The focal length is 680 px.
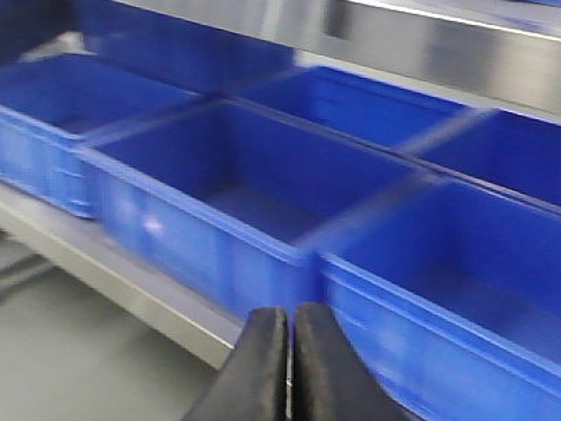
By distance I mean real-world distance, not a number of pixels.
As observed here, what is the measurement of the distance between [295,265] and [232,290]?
14.7 centimetres

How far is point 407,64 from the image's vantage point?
1.889ft

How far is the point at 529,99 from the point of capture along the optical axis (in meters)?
0.514

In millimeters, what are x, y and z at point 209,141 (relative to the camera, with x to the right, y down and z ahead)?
(-137, -133, 1326)

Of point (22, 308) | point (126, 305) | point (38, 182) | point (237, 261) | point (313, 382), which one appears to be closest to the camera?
point (313, 382)

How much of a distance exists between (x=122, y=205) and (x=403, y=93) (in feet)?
1.983

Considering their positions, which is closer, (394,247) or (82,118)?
(394,247)

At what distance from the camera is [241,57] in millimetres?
1405

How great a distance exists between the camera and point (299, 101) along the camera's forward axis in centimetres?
150.2

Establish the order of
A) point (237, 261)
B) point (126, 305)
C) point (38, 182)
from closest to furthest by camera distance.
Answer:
point (237, 261)
point (126, 305)
point (38, 182)

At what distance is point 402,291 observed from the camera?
768 mm

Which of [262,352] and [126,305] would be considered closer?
[262,352]

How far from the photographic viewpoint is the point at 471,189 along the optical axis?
38.78 inches

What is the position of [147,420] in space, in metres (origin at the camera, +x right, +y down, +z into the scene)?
(-0.247, 0.390, 1.299)

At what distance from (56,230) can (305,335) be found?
1178 millimetres

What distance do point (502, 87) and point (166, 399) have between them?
39.89 inches

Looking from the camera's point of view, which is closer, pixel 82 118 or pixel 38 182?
pixel 38 182

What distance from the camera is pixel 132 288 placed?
1063 millimetres

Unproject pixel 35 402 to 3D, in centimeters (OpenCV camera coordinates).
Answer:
(-47.1, 36.9, 134.7)

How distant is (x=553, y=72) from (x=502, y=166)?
2.345 feet

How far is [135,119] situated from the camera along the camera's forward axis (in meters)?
1.231

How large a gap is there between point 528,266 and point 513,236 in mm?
47

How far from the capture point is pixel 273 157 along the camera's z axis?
1285mm
